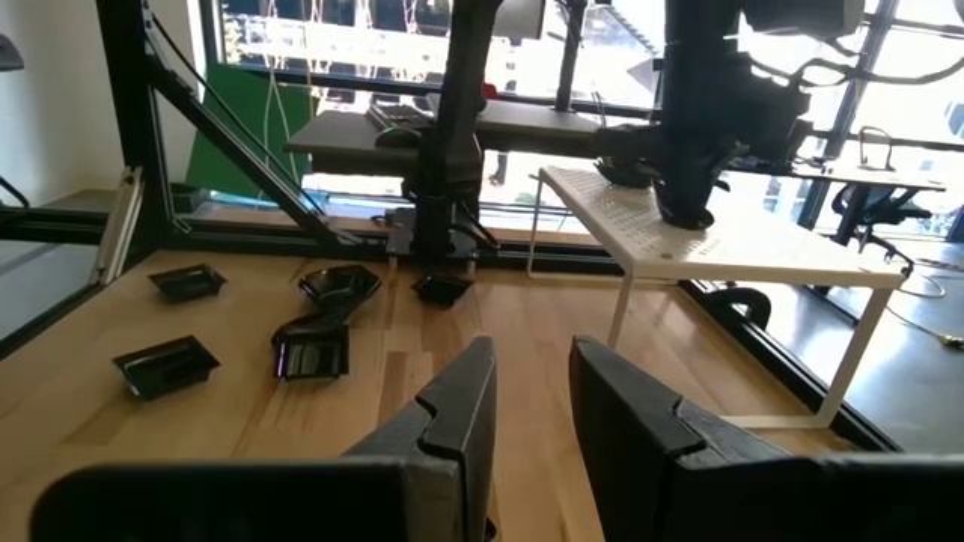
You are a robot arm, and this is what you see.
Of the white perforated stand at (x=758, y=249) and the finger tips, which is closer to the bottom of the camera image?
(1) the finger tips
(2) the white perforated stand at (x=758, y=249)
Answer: 1
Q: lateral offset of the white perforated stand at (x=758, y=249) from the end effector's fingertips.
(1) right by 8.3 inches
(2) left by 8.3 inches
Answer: 1
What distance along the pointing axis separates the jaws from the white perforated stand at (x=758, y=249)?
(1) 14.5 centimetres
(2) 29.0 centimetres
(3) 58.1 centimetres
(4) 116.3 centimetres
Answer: 2
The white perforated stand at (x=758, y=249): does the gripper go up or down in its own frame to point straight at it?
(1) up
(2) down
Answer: 2
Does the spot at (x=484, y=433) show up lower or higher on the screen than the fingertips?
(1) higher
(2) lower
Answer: 2
